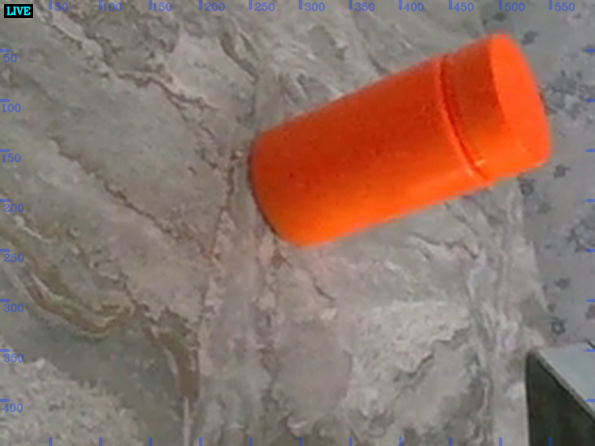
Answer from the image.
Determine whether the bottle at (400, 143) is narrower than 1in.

no

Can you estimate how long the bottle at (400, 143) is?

4.6in

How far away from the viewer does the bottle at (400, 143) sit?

13.1in

